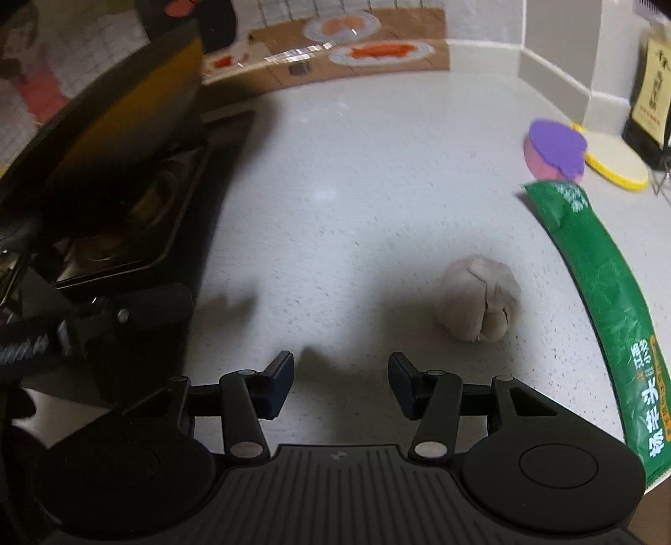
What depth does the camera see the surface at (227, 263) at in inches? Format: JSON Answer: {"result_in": 9.7}
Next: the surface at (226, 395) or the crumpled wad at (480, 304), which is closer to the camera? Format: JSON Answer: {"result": "surface at (226, 395)"}
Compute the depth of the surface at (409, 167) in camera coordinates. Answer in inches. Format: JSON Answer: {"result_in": 10.9}
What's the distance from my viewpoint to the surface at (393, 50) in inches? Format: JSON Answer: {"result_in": 15.5}
